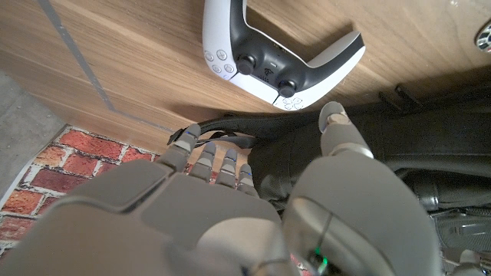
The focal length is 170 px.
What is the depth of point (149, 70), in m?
0.281
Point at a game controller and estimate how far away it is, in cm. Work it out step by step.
Pixel: (248, 58)
Endpoints: (202, 37), (343, 77)
Size in the image = √((343 − 202)² + (77 − 37)²) = 147 px
Physical size ≈ 14.6 cm
Distance from the camera = focal length × physical size ÷ size in the image = 170 × 14.6 ÷ 147 = 16.9 cm
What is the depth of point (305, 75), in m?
0.175
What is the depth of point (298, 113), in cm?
29.0
